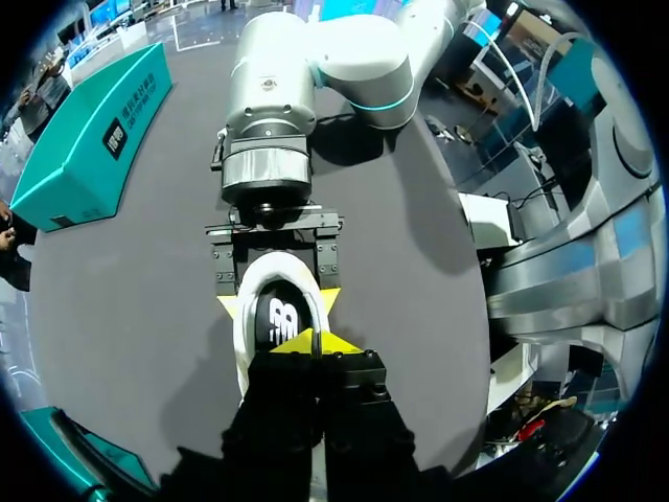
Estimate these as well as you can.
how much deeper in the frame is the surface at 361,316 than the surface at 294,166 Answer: 13.0 cm
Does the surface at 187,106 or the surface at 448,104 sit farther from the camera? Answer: The surface at 448,104
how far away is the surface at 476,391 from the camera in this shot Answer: 25.7 cm
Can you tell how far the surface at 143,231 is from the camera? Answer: 23.5 cm
